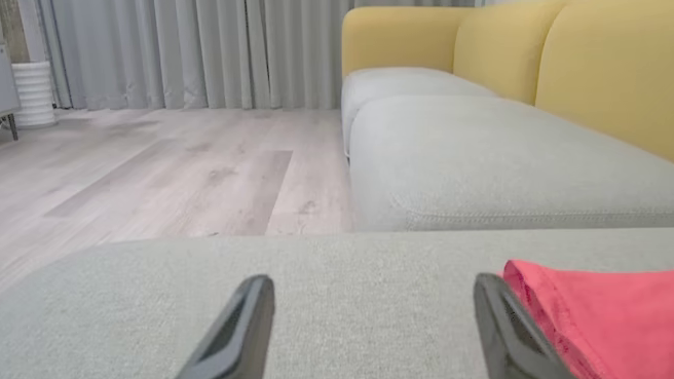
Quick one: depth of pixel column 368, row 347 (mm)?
About 291 millimetres.

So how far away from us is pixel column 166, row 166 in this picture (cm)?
224.2 centimetres from the camera.

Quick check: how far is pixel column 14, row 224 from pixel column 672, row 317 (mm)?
roughly 1787 millimetres

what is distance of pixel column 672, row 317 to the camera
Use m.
Its depth is about 0.238 metres.

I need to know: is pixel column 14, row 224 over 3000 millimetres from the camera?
No.

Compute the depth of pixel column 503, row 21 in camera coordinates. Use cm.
It's roughly 199.7 centimetres from the lens.

